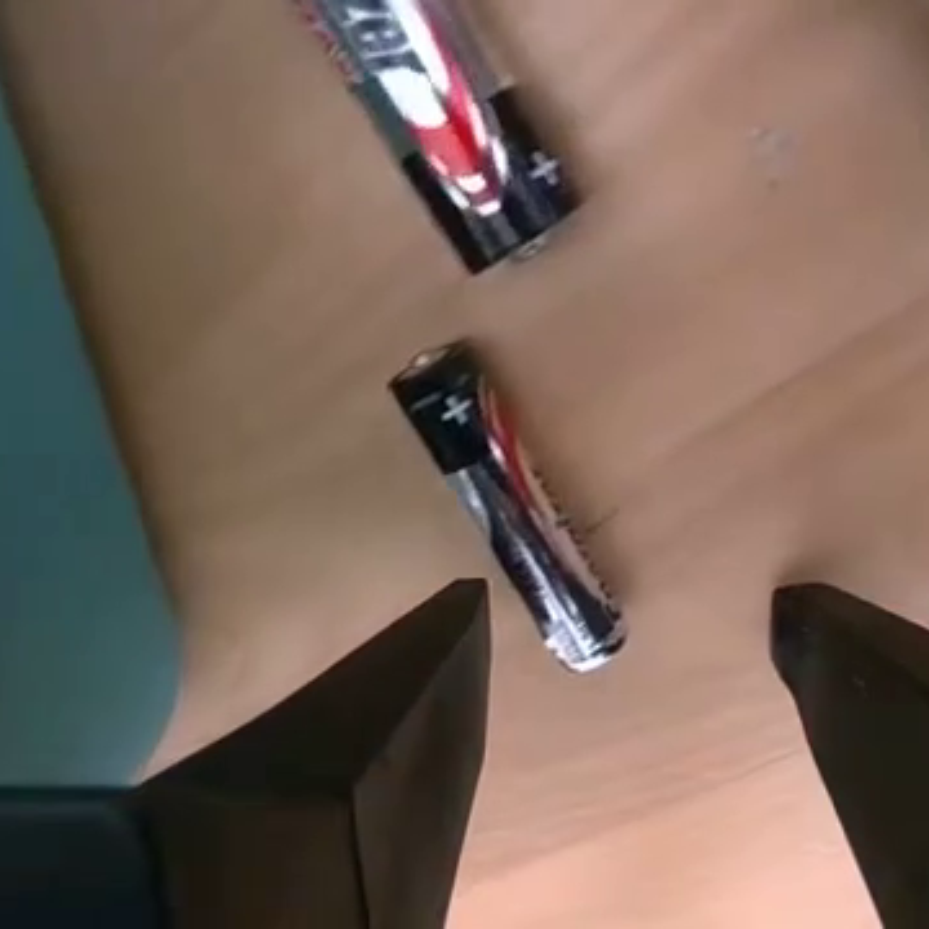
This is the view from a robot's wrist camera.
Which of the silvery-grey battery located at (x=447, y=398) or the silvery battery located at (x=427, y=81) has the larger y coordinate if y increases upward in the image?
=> the silvery battery
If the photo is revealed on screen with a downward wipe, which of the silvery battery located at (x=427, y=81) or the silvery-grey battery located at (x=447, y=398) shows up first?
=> the silvery battery
